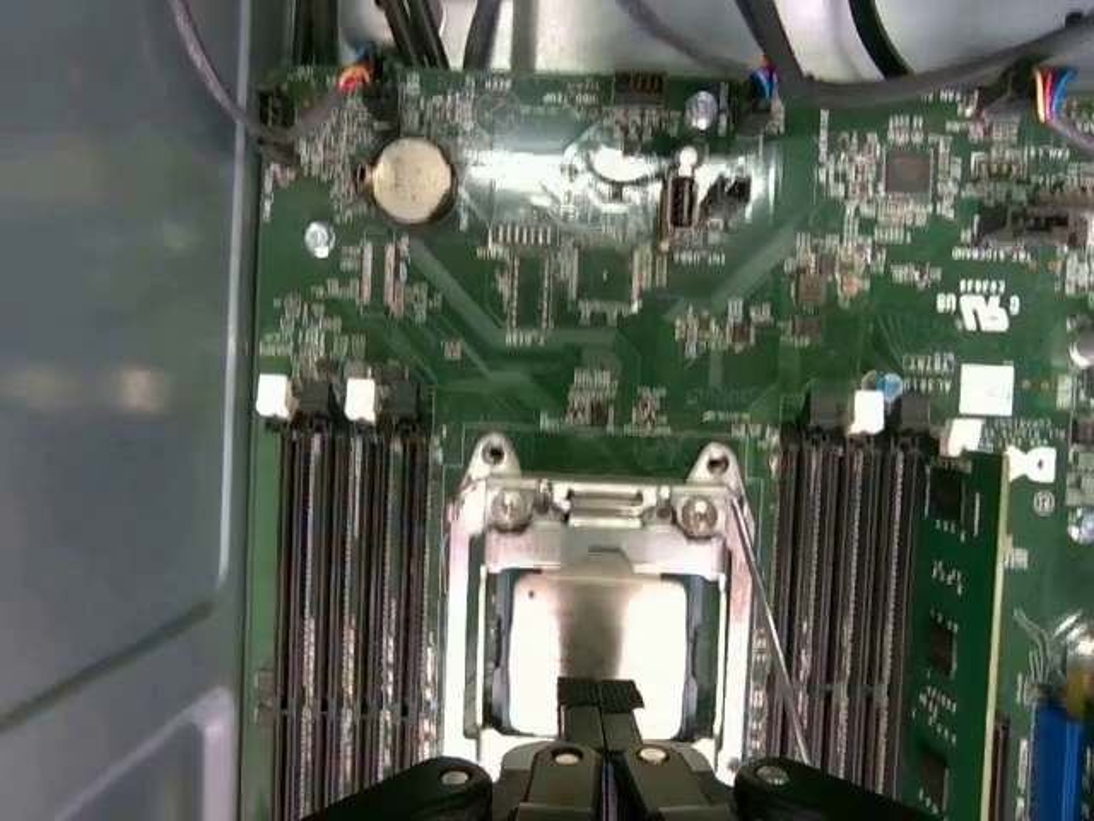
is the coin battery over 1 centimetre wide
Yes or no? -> Yes.
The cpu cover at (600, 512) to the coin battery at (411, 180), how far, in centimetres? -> approx 9.3 centimetres
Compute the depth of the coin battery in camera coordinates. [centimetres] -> Its depth is about 16.4 centimetres.
